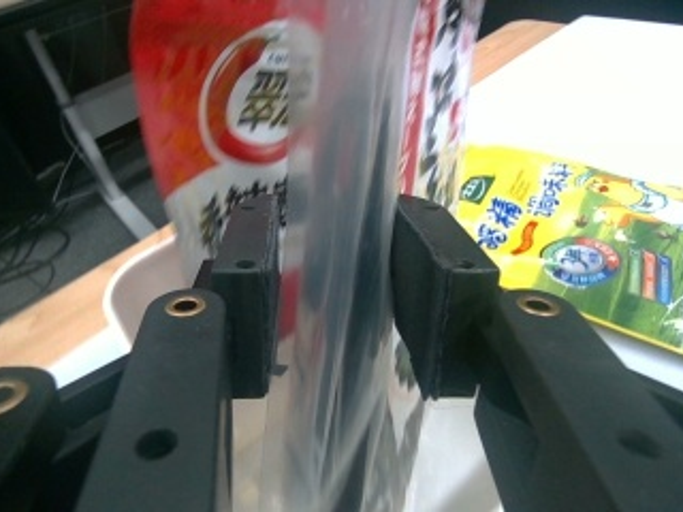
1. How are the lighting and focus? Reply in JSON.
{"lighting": "bright on the right, dark at upper left", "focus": "somewhat soft"}
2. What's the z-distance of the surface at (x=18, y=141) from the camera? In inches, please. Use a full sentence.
The surface at (x=18, y=141) has a depth from the camera of 55.6 inches.
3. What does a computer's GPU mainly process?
Graphics and parallel calculations
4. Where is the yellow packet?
The yellow packet is lying on the white surface on the right.
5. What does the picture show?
A black two-fingered gripper is around clear plastic packaging, with colourful printed packets nearby.
